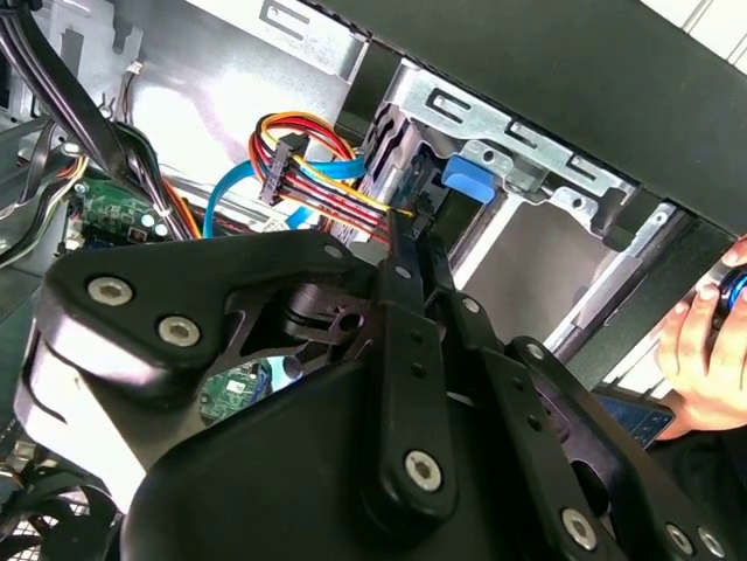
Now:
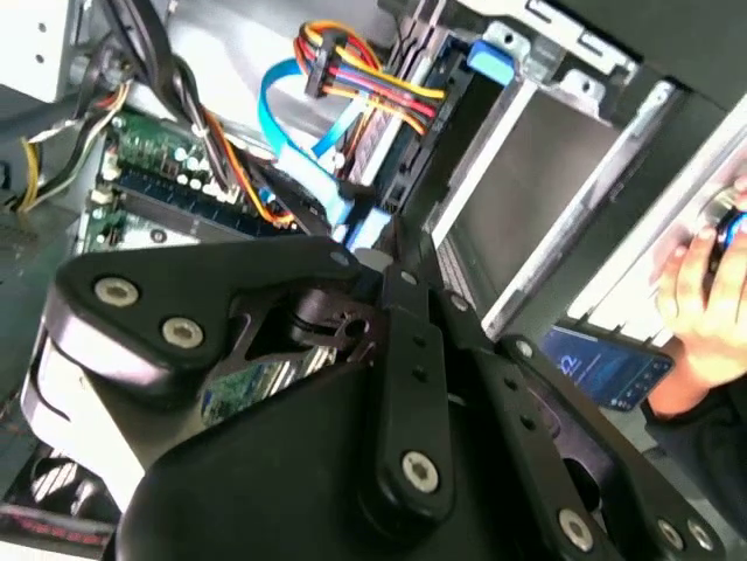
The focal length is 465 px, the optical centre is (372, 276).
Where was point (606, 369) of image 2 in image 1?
hidden
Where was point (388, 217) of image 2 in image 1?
hidden
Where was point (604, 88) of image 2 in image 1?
[597, 205]
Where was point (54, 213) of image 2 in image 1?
[19, 277]
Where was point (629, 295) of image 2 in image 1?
hidden
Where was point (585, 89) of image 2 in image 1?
[576, 205]
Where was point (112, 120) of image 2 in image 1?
[74, 187]
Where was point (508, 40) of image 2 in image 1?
[488, 157]
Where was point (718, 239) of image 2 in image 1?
[721, 298]
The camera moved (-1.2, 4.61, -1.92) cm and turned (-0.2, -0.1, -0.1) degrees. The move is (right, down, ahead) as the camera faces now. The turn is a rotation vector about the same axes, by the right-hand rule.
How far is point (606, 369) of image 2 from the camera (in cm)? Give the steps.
Same point in image 1: hidden, so can't triangulate
Depth by eye ≈ 45.4 cm
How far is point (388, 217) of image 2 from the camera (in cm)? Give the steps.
Same point in image 1: hidden, so can't triangulate
Depth by eye ≈ 19.5 cm
